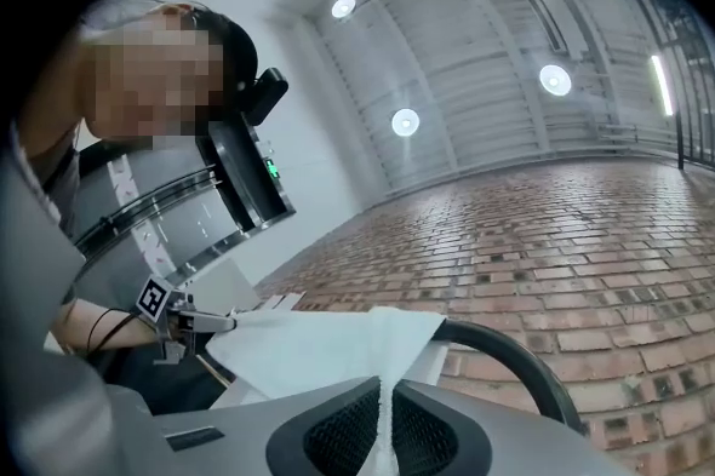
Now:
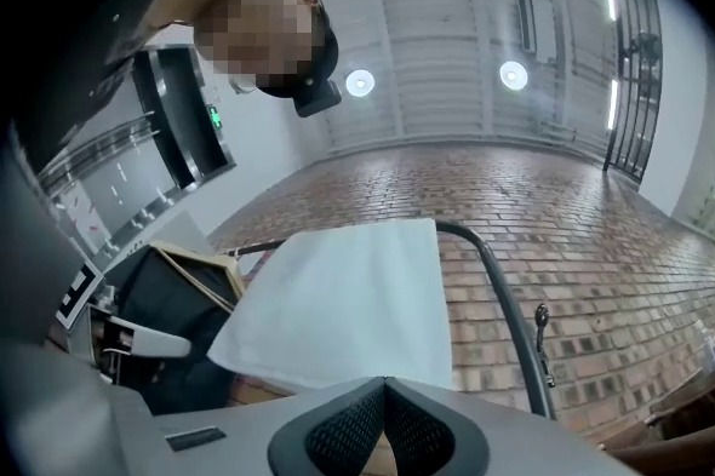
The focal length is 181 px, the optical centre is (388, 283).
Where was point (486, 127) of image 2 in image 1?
[543, 145]
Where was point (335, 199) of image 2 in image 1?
[377, 244]
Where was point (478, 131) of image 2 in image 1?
[535, 151]
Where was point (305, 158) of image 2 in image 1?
[365, 201]
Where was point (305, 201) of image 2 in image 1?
[351, 247]
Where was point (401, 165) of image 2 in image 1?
[454, 199]
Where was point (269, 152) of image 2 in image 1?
[328, 198]
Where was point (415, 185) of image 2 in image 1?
[466, 222]
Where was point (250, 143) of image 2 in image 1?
[309, 191]
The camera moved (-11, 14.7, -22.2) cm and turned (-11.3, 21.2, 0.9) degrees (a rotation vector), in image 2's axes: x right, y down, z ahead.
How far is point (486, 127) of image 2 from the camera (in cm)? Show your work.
Same point in image 1: (543, 145)
Lens distortion: too large to triangulate
Estimated depth: about 291.4 cm
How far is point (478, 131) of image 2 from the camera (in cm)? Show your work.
Same point in image 1: (535, 151)
Lens distortion: too large to triangulate
Estimated depth: about 309.0 cm
